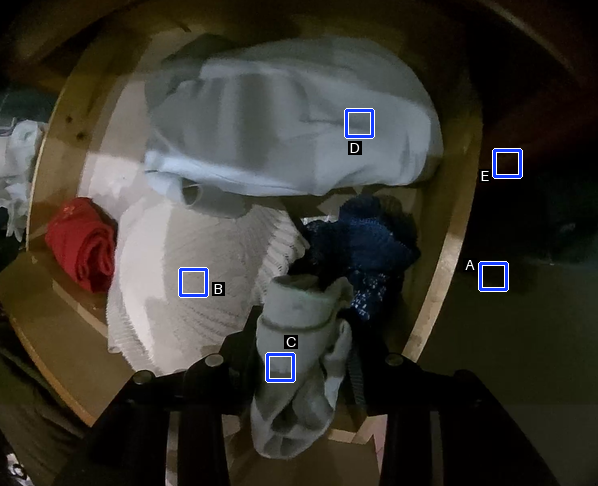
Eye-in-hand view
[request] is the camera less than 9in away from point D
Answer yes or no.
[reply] Yes.
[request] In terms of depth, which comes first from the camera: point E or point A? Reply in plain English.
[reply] Looks like point E.
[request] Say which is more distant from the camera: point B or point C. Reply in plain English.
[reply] Point B is more distant.
